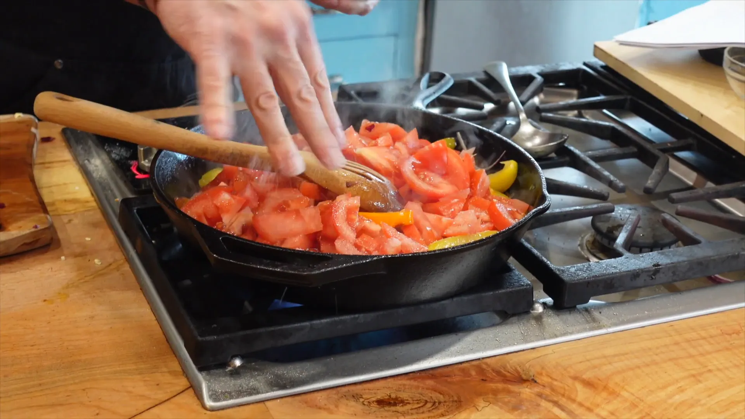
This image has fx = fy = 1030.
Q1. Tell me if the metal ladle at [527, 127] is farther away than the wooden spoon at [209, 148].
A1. Yes

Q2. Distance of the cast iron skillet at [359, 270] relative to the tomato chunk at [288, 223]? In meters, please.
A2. 0.092 meters

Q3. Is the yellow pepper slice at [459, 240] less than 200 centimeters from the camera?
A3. Yes

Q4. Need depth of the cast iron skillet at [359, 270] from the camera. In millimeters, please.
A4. 714 millimeters

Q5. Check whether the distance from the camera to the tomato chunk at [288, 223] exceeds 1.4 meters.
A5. No

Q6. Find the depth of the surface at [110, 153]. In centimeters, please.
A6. 99.2 centimeters

